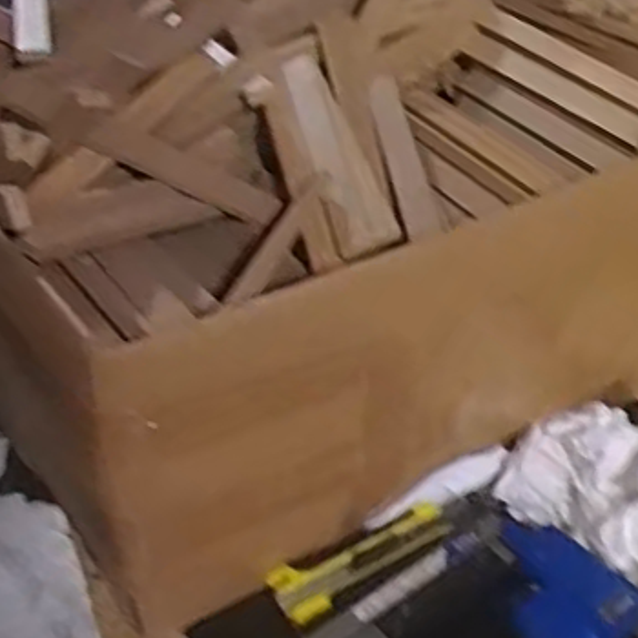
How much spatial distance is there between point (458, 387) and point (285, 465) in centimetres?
11.1

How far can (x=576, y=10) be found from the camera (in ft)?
2.495

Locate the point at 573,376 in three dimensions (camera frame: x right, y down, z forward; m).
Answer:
(0.164, 0.037, 0.654)

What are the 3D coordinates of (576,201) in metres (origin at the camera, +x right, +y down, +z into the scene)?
(0.143, -0.065, 0.563)

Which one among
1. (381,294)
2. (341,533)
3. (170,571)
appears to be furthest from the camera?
(341,533)

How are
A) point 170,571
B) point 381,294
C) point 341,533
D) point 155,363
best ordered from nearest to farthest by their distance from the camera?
point 155,363 → point 381,294 → point 170,571 → point 341,533

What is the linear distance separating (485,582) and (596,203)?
22.9 centimetres

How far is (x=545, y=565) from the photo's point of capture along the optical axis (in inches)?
23.48

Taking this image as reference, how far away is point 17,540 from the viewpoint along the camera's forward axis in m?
1.565

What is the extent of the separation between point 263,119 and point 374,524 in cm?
27.7

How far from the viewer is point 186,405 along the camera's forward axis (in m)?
0.488

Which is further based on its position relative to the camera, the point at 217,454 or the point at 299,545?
the point at 299,545

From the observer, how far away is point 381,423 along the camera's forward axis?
0.575 m

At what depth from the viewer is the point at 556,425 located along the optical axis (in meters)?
0.663

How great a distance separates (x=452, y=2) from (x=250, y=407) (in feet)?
1.330

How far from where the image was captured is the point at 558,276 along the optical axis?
0.574 metres

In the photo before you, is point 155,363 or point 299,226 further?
point 299,226

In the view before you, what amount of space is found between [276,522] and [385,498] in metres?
0.082

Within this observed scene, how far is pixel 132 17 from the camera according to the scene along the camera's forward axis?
74.7 cm

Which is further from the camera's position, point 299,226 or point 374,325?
point 299,226

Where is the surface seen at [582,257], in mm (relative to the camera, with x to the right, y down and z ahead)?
(150, -35, 578)

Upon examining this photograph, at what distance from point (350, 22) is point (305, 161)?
0.508 ft

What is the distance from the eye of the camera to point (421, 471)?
636mm
